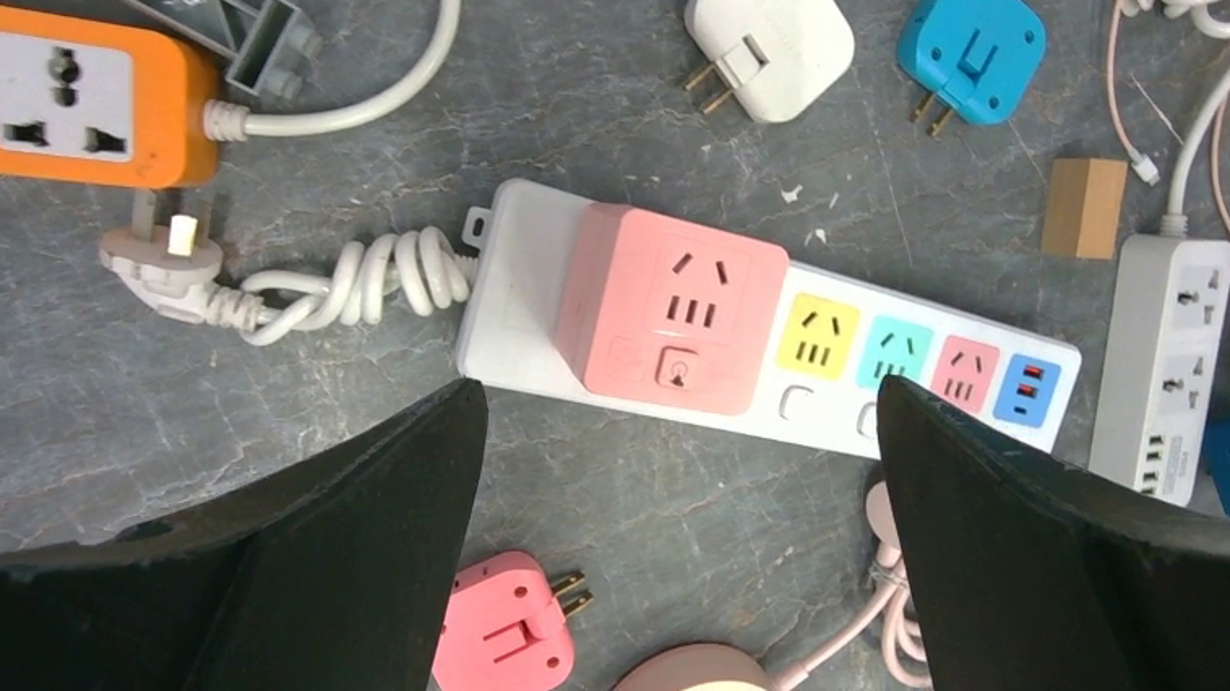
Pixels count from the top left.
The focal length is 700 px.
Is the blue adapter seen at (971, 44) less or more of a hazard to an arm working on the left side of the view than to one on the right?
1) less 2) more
1
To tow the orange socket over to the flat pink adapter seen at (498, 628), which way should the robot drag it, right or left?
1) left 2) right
2
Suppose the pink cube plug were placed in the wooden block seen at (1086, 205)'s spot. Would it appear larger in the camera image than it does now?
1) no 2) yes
1
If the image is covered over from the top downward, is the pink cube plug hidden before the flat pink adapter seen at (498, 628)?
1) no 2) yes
2
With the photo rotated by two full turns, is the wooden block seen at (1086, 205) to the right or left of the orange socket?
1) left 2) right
2
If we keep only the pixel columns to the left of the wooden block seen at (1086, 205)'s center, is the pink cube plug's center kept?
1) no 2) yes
2
